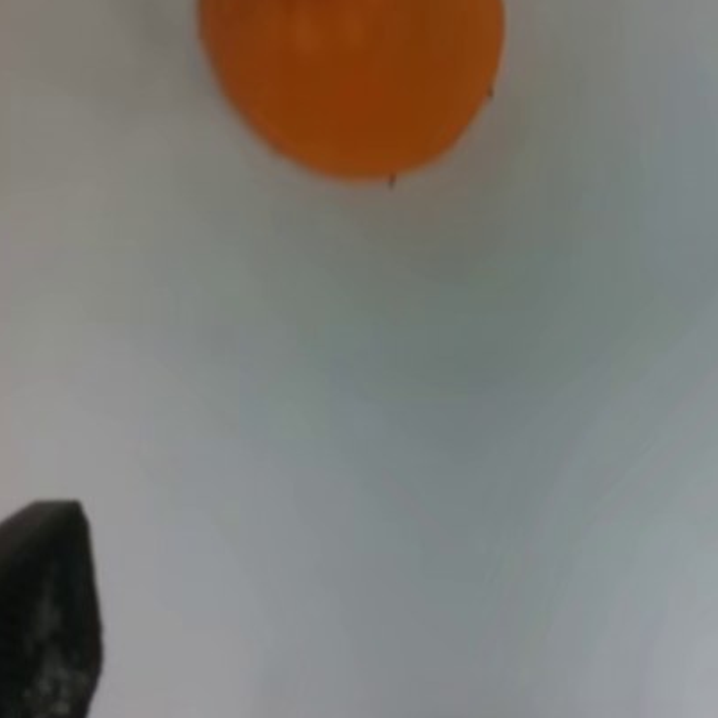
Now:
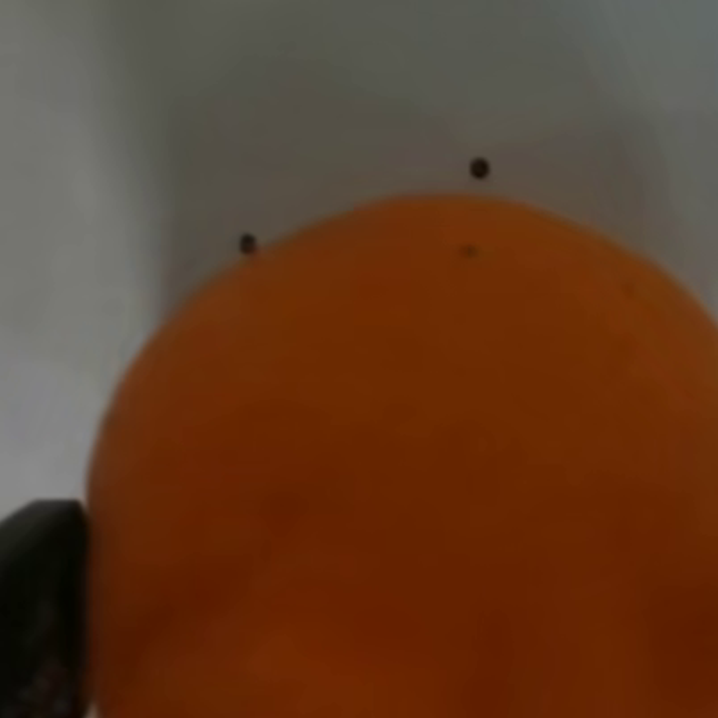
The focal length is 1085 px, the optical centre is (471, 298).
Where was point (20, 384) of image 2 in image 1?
[136, 32]
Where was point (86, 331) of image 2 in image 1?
[167, 3]
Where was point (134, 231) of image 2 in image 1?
out of view
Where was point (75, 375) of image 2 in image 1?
[162, 25]
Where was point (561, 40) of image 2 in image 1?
out of view
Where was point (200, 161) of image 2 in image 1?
out of view
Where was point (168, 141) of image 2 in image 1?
out of view
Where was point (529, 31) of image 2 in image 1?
out of view
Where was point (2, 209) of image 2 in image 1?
out of view
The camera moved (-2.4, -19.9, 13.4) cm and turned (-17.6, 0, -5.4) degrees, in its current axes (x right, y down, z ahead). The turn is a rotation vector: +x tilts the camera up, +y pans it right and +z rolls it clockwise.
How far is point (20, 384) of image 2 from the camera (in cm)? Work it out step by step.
In image 1: (136, 32)
Lens distortion: small
With the camera's turn undone = (136, 32) rotated by (17.6, 0, 5.4) degrees = (136, -400)
Parallax in y = -400 − 384 = -784 px
Pixels from centre = -400 − 298 = -698 px
Depth = (focal length × move down − pixels from centre × move ahead) ÷ parallax = (1085 × (-19.9) − (-698) × 13.4) ÷ (-784) = (-21591.5 − (-9353.2)) ÷ (-784) = -12238.3 ÷ (-784) = 15.6 cm
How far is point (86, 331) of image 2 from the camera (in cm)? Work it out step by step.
In image 1: (167, 3)
Lens distortion: small
With the camera's turn undone = (167, 3) rotated by (17.6, 0, 5.4) degrees = (171, -435)
Parallax in y = -435 − 331 = -766 px
Pixels from centre = -435 − 298 = -733 px
Depth = (focal length × move down − pixels from centre × move ahead) ÷ parallax = (1085 × (-19.9) − (-733) × 13.4) ÷ (-766) = (-21591.5 − (-9822.2)) ÷ (-766) = -11769.3 ÷ (-766) = 15.4 cm
